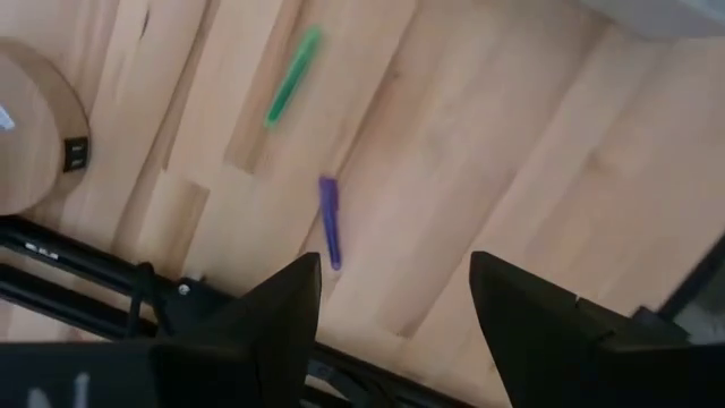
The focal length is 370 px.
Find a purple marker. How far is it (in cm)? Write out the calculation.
Position in the image: (330, 221)
Endpoints: (327, 177), (333, 268)
Apparent span = √((333 - 327)² + (268 - 177)²) = 91 px
True span ≈ 8.4 cm
Distance = focal length · true span / apparent span = 370 · 8.4 / 91 = 34.2 cm
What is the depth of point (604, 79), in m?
0.287
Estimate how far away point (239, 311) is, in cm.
6.9
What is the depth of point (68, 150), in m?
0.287
